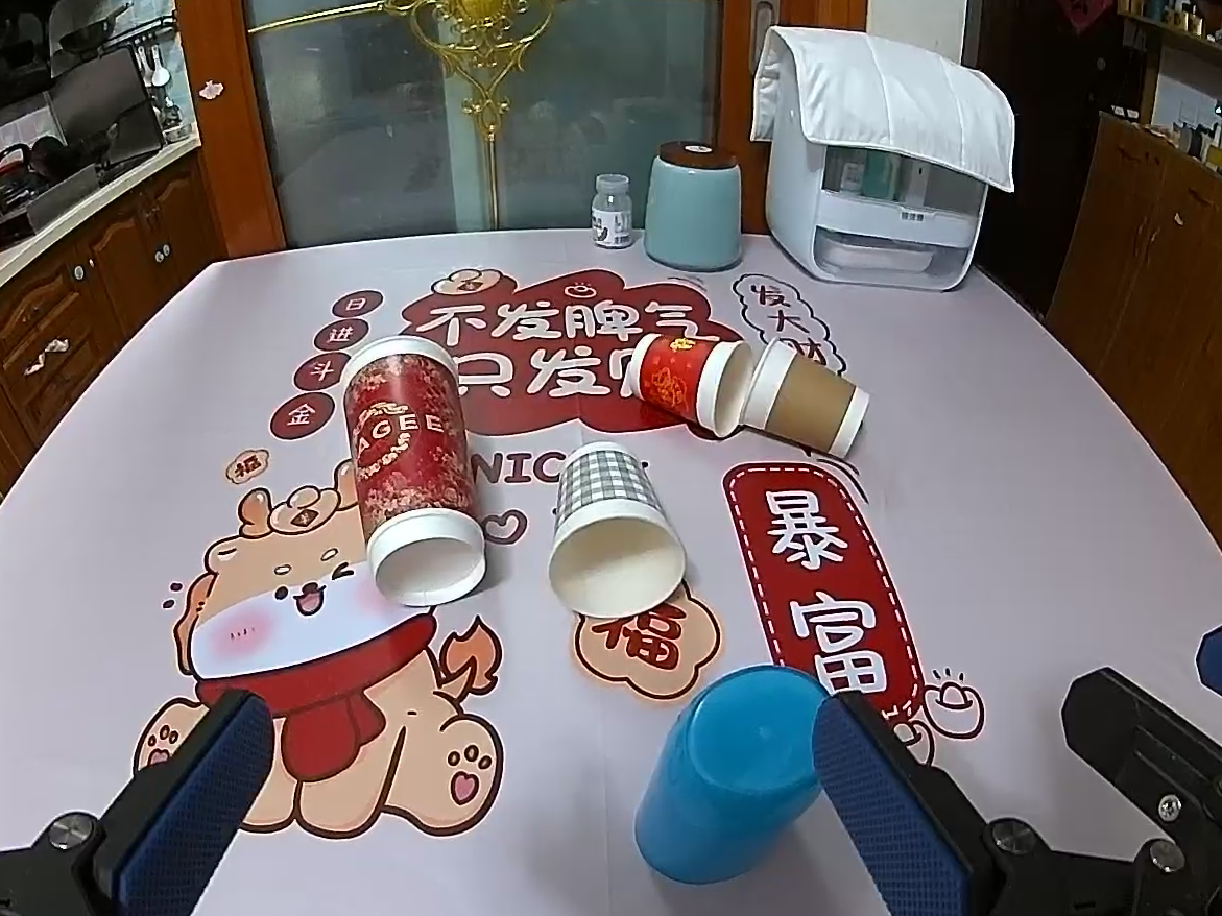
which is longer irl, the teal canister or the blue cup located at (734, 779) The teal canister
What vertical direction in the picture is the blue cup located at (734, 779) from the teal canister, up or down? Down
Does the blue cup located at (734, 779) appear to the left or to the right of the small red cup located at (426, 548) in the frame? Right
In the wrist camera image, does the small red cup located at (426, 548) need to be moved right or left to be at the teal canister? Right
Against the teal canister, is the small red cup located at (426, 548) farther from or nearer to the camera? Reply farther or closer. Closer
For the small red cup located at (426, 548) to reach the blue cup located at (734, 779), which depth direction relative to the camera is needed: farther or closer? Closer
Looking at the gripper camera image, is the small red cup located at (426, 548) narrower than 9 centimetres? Yes
